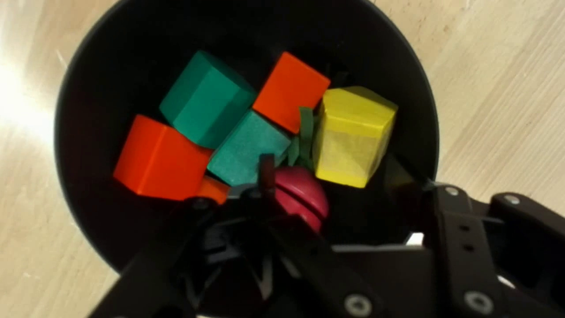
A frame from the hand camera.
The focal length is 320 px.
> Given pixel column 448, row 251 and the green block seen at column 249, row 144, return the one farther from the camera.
It would be the green block seen at column 249, row 144.
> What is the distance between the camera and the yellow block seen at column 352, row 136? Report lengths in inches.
Looks like 5.9 inches.
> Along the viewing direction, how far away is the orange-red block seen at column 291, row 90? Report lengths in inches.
The orange-red block seen at column 291, row 90 sits about 6.3 inches away.
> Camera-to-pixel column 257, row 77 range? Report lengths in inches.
7.2 inches from the camera.
